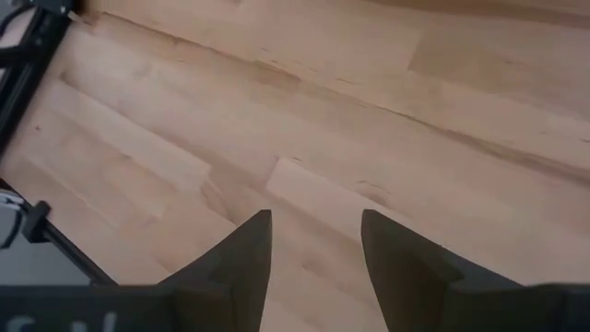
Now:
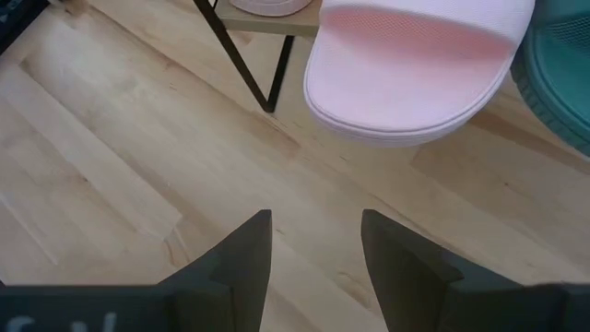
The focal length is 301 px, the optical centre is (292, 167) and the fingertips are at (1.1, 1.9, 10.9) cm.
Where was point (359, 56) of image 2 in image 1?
out of view
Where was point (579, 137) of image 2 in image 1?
out of view
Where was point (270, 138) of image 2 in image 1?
[273, 80]
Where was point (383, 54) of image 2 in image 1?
out of view
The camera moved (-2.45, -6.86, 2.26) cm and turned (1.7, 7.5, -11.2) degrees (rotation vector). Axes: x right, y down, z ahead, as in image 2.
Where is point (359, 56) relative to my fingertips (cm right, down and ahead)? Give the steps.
In image 1: out of view, so can't triangulate
Estimated depth ≈ 15.4 cm
Right of the camera = (x − centre x) × depth / focal length = (359 − 292) × 15.4 / 301 = 3.4 cm
Down from the camera = (y − centre y) × depth / focal length = (56 − 167) × 15.4 / 301 = -5.7 cm
Offset = (right, down, depth) − fingertips = (3.4, -5.7, 15.4) − (1.1, 1.9, 10.9) = (2.3, -7.6, 4.5) cm
If I closed now, would that point be between the fingertips? no
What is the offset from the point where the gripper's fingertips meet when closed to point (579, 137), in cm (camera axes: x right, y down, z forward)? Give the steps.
In image 1: out of view, so can't triangulate
Estimated depth ≈ 13.1 cm
Right of the camera ≈ 12.7 cm
Down from the camera ≈ -1.3 cm
Offset = (right, down, depth) − fingertips = (12.7, -1.3, 13.1) − (1.1, 1.9, 10.9) = (11.6, -3.2, 2.2) cm
If I closed now, would that point be between the fingertips? no
